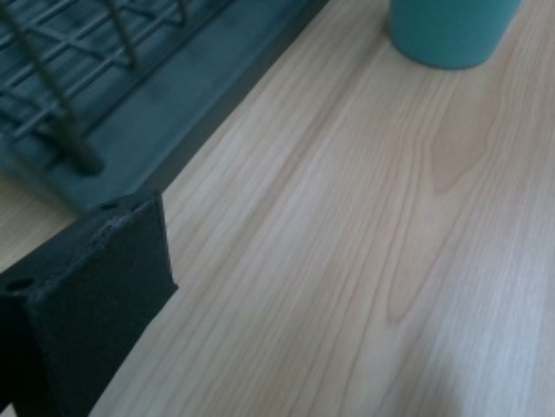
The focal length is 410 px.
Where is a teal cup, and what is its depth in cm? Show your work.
Position in the image: (455, 2)
Opposite edges: (389, 17), (512, 17)
Size in the image = 512 - 389 = 123 px
Physical size ~ 5.8 cm
Depth = focal length * physical size / size in the image = 410 * 5.8 / 123 = 19.3 cm
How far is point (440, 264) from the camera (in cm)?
15.2
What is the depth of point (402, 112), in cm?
19.3
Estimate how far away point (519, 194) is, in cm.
17.0
